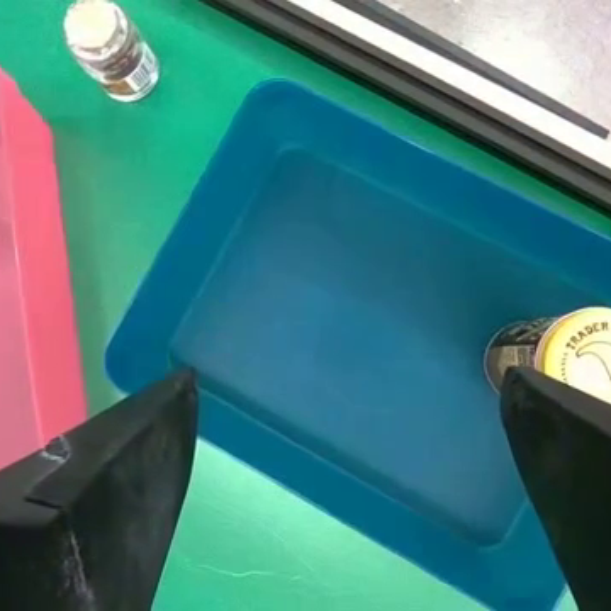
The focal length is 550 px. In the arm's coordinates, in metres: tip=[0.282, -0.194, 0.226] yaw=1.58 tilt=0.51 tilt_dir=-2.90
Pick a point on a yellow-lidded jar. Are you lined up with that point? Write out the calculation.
Yellow-lidded jar: pixel (598, 364)
Going straight down, the gripper lands at: (378, 384)
Gap right in the image ≈ 0.090 m
Gap up in the image ≈ 0.009 m
Image right, in the arm's axes = (cos(yaw), sin(yaw)) = (cos(1.58), sin(1.58)) = (-0.009, 1.000)
Image up, in the arm's axes = (-sin(yaw), cos(yaw)) = (-1.000, -0.009)
Move = gap right × image right + gap up × image up = 0.090 × (-0.009, 1.000) + 0.009 × (-1.000, -0.009) = (-0.010, 0.090) m
New position = tip + move = (0.282, -0.194) + (-0.010, 0.090) = (0.272, -0.104) m
Distance to move = √((-0.010)² + 0.090²) = 0.091 m
Lined up (within 0.02 m)? 0.091 ≥ 0.02, so no
